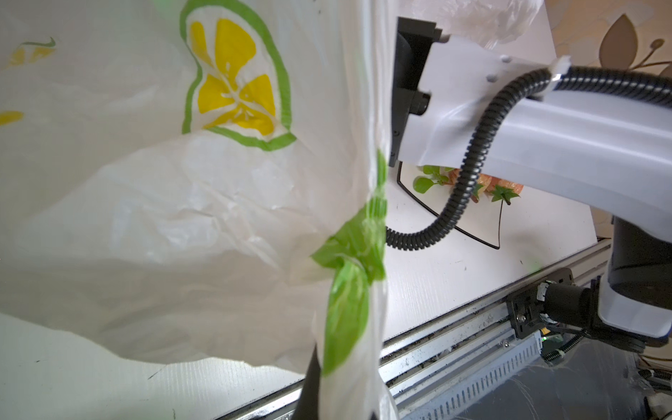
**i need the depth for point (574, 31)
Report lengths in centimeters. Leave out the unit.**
58.9

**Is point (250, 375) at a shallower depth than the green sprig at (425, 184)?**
yes

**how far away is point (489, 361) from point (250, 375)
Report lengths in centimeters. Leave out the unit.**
37.0

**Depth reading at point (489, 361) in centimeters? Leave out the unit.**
38.5

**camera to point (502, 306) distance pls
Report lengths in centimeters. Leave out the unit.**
41.2

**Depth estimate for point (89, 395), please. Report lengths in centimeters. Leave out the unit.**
20.7

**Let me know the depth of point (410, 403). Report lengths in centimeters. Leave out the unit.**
32.3

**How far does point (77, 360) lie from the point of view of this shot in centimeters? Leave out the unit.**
20.7

